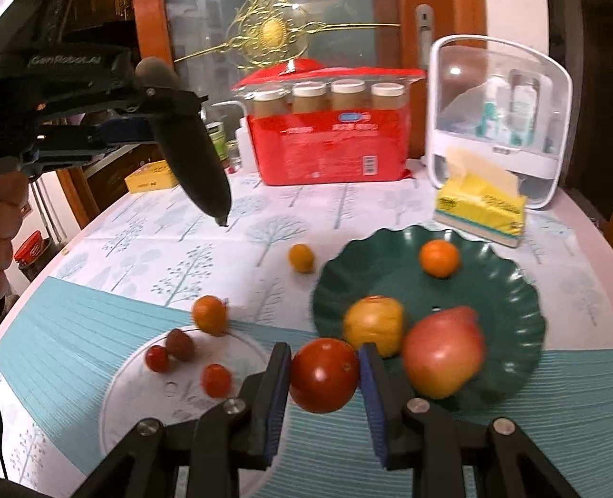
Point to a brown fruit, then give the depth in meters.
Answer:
(179, 344), 0.249 meters

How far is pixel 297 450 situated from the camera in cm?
18.4

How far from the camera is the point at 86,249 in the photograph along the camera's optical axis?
495 mm

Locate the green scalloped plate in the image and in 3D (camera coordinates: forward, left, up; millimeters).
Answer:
(503, 289), at (267, -218, -41)

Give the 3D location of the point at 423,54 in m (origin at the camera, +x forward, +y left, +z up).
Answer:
(0.501, -0.247, 0.438)

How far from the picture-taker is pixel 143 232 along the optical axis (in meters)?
0.50

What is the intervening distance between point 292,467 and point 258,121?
0.49m

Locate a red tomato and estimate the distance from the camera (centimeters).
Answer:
[323, 375], 10.5 centimeters

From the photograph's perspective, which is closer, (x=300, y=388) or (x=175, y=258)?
(x=300, y=388)

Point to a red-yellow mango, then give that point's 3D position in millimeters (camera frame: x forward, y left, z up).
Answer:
[442, 357], at (173, -92, -73)

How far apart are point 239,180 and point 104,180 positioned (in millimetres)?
1174

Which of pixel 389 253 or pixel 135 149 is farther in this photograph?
pixel 135 149

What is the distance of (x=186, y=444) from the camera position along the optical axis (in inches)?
2.36

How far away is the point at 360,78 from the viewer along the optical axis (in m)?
0.43

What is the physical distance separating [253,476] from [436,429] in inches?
7.17

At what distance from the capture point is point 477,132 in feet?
1.30

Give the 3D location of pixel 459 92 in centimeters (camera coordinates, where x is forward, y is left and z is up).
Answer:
(38.6, -24.7, 26.8)

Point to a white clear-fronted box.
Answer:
(499,123)

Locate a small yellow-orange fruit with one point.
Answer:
(301, 257)

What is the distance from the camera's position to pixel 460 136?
39.6 cm

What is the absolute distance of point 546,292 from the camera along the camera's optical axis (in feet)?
0.87

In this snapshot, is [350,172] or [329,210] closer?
[329,210]

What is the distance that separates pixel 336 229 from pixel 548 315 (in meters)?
0.31
